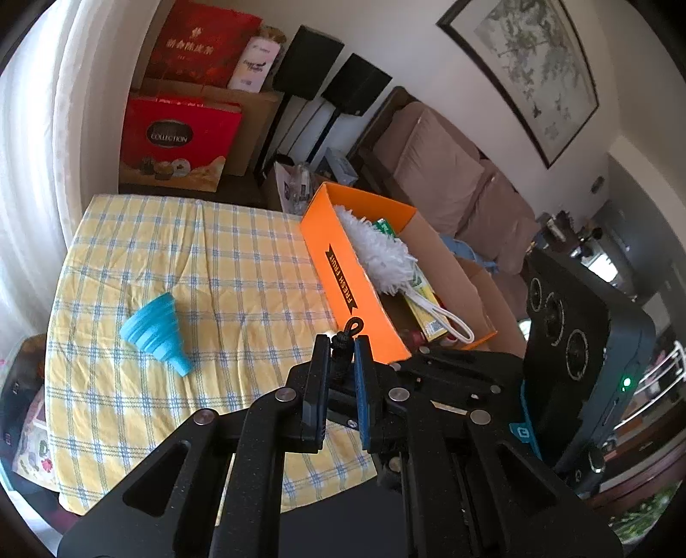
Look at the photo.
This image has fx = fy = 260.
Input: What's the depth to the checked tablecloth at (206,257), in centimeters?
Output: 29.9 cm or so.
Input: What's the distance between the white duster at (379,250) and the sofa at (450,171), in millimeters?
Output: approx 956 mm
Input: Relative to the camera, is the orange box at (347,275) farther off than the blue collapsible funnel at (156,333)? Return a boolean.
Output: True
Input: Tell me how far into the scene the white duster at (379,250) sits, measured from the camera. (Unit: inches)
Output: About 13.6 in from the camera.
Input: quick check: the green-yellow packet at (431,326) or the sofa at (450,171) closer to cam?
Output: The green-yellow packet is closer.
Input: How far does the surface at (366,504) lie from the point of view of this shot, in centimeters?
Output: It's 21.2 cm away.
